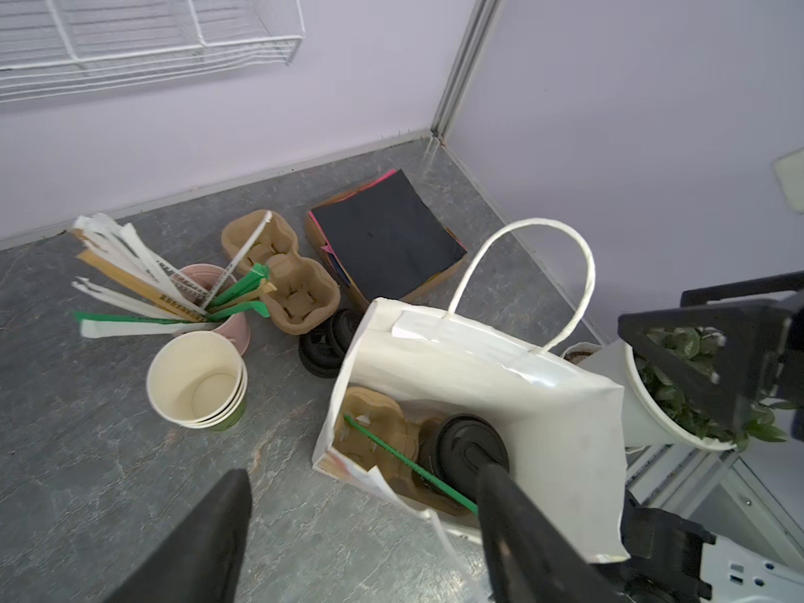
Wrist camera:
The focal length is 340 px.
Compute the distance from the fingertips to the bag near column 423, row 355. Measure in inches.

9.3

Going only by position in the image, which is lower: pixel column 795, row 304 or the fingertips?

the fingertips

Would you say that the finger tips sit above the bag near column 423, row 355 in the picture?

no

